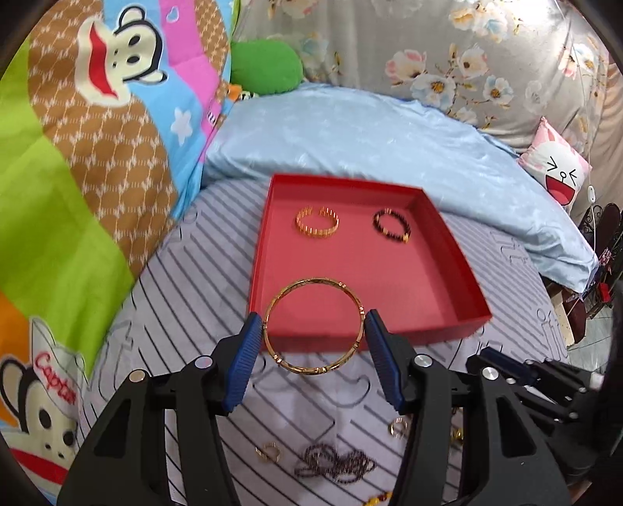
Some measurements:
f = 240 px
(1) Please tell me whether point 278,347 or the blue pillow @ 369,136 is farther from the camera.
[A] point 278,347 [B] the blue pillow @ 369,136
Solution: [B]
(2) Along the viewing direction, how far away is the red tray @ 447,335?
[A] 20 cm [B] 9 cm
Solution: [A]
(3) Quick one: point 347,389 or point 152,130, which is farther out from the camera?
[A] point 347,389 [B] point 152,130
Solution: [B]
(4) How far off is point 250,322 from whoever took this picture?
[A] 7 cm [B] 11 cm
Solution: [B]
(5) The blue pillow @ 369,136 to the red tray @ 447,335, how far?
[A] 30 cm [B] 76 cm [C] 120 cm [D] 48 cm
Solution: [D]
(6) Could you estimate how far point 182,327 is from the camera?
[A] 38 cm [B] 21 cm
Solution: [B]
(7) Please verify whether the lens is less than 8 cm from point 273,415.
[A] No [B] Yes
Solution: [A]
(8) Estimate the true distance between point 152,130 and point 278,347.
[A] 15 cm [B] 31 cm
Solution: [B]
